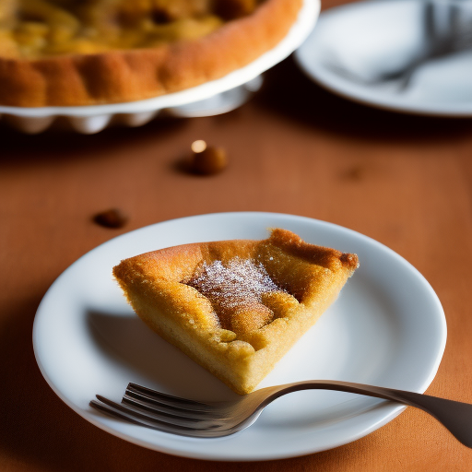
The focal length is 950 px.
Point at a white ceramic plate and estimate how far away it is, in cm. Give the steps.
Position in the image: (332, 348)
Edges: (33, 340), (442, 346)
Span in the image = √((442 - 33)² + (346 - 340)²) = 409 px
Physical span ≈ 17.5 cm
Distance = focal length · physical span / span in the image = 950 · 17.5 / 409 = 40.6 cm
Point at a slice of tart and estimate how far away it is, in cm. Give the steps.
Position in the image: (235, 299)
Edges: (132, 306), (340, 289)
Span in the image = √((340 - 132)² + (306 - 289)²) = 209 px
Physical span ≈ 9.1 cm
Distance = focal length · physical span / span in the image = 950 · 9.1 / 209 = 41.4 cm
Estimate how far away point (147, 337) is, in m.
0.424
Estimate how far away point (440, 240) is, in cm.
51.7
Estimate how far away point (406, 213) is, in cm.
54.3
